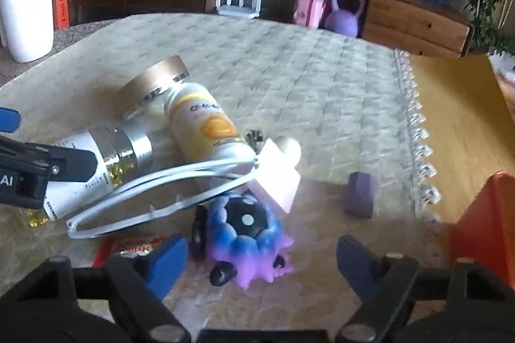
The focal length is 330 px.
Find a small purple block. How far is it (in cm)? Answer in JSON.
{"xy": [361, 194], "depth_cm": 23.8}
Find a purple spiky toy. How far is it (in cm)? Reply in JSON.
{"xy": [246, 238], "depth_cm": 15.9}
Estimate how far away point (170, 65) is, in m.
0.26
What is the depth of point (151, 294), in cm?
6.9
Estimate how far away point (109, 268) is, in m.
0.08
